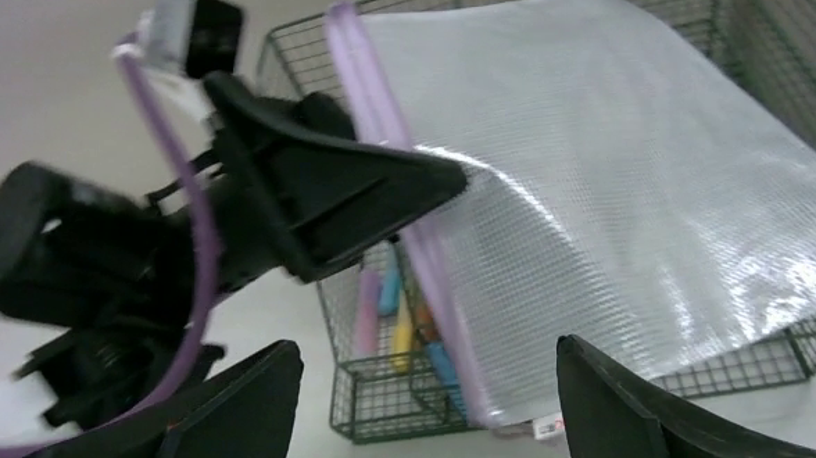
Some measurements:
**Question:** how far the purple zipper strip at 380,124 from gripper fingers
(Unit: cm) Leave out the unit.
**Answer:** 19.0

